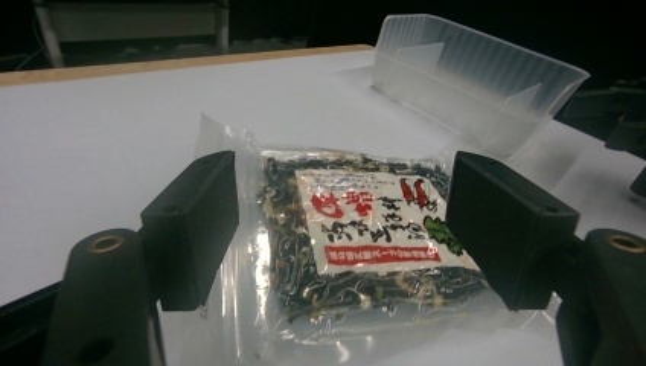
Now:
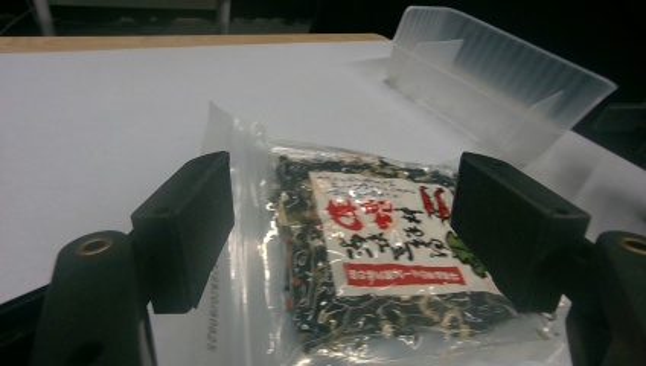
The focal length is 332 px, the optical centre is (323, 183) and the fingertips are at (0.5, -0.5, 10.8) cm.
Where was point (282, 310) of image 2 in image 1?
[268, 288]
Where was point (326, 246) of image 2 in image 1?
[309, 232]
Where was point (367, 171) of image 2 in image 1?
[350, 167]
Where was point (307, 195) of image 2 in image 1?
[292, 190]
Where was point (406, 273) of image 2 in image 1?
[383, 253]
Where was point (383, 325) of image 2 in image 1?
[361, 298]
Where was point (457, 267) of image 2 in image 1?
[433, 246]
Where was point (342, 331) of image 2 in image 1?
[323, 304]
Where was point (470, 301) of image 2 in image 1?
[444, 275]
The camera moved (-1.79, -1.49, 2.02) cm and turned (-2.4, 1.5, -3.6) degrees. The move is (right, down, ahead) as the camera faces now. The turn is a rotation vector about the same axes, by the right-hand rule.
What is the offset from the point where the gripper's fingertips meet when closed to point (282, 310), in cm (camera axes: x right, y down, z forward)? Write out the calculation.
Match in image 1: (268, 288)
Lens distortion: small
Corrected for the turn = (268, 288) rotated by (2.4, -1.5, 3.6) degrees = (254, 269)
Disparity in y = 269 − 310 = -41 px
Pixels from centre = 269 − 183 = 86 px
Depth = (focal length × move down − pixels from centre × move ahead) / disparity = (332 × (-1.49) − 86 × 2.02) / (-41) = (-494.68 − 173.72) / (-41) = -668.4 / (-41) = 16.3 cm
Right of the camera = (x − centre x) × depth / focal length = (282 − 323) × 16.3 / 332 = -2.0 cm
Down from the camera = (y − centre y) × depth / focal length = (310 − 183) × 16.3 / 332 = 6.2 cm
Offset = (right, down, depth) − fingertips = (-2.0, 6.2, 16.3) − (0.5, -0.5, 10.8) = (-2.5, 6.7, 5.5) cm
Between the fingers? no
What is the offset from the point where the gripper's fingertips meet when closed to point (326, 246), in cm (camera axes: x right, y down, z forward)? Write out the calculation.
Match in image 1: (309, 232)
Lens distortion: small
Corrected for the turn = (309, 232) rotated by (2.4, -1.5, 3.6) degrees = (298, 217)
Disparity in y = 217 − 246 = -29 px
Pixels from centre = 217 − 183 = 34 px
Depth = (focal length × move down − pixels from centre × move ahead) / disparity = (332 × (-1.49) − 34 × 2.02) / (-29) = (-494.68 − 68.68) / (-29) = -563.36 / (-29) = 19.4 cm
Right of the camera = (x − centre x) × depth / focal length = (326 − 323) × 19.4 / 332 = 0.2 cm
Down from the camera = (y − centre y) × depth / focal length = (246 − 183) × 19.4 / 332 = 3.7 cm
Offset = (right, down, depth) − fingertips = (0.2, 3.7, 19.4) − (0.5, -0.5, 10.8) = (-0.3, 4.2, 8.6) cm
Between the fingers? no
